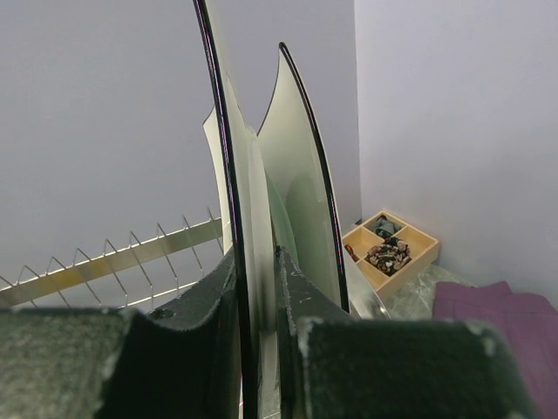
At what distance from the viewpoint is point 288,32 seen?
0.570m

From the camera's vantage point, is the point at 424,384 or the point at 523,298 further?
the point at 523,298

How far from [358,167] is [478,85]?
0.331 meters

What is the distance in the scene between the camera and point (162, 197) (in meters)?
0.555

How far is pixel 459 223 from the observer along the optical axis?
684mm

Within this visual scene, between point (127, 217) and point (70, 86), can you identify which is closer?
point (70, 86)

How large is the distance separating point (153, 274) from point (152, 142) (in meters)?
0.228

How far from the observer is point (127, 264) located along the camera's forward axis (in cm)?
40.1

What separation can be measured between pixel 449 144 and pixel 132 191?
0.551 m

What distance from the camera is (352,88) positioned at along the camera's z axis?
703 millimetres

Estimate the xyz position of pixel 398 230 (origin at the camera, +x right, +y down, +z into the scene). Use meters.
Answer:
(0.283, 0.045, 0.795)

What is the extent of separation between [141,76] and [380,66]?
429 mm

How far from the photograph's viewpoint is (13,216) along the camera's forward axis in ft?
1.460

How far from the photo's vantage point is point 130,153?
494mm

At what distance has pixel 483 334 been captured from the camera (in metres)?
0.033

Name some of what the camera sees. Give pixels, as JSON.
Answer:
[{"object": "dark-rimmed plate", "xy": [227, 175]}]

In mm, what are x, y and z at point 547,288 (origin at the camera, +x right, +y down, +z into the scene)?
(486, 139, 609)

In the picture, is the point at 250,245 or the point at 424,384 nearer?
the point at 424,384
